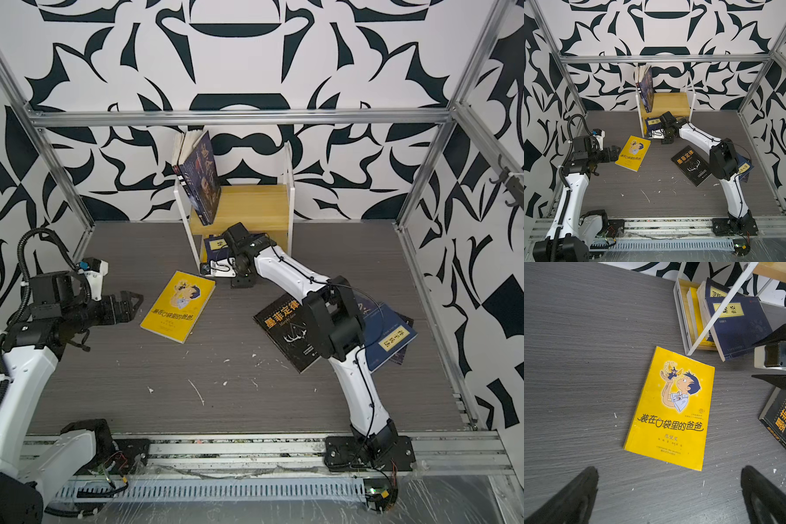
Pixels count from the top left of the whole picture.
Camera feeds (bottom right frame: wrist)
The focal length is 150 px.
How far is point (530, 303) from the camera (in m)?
0.29
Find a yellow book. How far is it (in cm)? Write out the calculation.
Location: (671, 410)
Endpoints: (662, 460), (694, 360)
Size in the image = √((694 - 662)² + (460 - 360)²) = 105 px
Physical size ≈ 21.1 cm
Distance from the camera = focal length · physical size / size in the image = 150 · 21.1 / 105 = 30.1 cm
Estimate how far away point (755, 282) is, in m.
0.54
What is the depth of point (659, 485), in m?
0.26
